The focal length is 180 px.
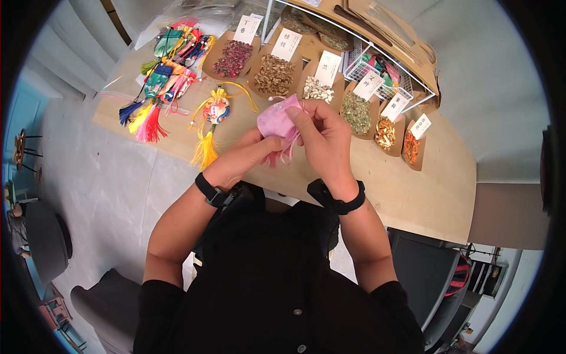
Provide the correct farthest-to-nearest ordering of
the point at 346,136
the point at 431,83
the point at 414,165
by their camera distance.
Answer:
the point at 414,165 > the point at 431,83 > the point at 346,136

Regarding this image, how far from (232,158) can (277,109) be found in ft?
0.344

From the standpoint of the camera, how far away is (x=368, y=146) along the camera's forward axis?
472 mm

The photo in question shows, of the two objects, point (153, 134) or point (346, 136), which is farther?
point (153, 134)

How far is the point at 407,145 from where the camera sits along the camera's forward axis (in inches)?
19.40

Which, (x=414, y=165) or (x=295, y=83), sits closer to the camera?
(x=295, y=83)

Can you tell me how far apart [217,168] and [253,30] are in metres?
0.395

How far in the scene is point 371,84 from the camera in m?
0.424

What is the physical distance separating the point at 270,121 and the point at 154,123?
0.984 feet

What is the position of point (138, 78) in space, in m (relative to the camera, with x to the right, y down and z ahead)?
(-0.395, -0.259, 0.343)

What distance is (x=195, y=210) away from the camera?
0.919 feet

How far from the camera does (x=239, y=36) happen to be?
0.393 metres

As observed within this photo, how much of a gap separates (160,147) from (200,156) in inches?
4.37

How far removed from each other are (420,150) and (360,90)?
0.318 meters

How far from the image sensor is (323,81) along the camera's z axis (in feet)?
1.471

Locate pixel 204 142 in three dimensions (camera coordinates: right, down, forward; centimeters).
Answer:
(-16.8, -6.2, 37.8)

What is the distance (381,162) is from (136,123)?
684 mm

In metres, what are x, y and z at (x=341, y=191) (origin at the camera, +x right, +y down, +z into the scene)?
(0.096, 0.033, 0.269)

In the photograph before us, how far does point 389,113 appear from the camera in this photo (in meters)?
0.478

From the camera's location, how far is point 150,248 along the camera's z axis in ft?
0.860

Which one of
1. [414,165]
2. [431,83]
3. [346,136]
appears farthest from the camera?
[414,165]

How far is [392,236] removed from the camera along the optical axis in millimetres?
1110
